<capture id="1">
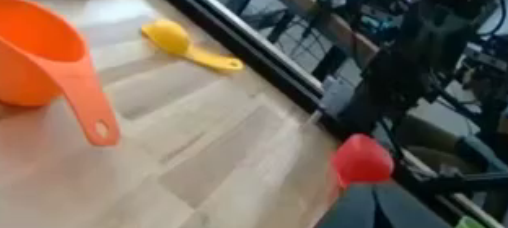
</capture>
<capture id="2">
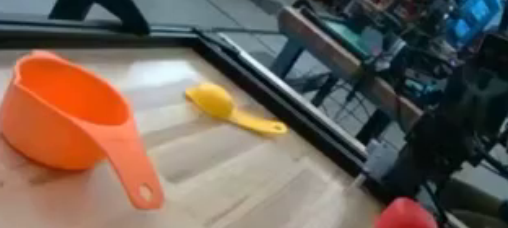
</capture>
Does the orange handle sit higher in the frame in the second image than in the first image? no
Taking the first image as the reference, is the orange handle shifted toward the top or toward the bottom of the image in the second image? toward the bottom
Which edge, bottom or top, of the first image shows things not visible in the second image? bottom
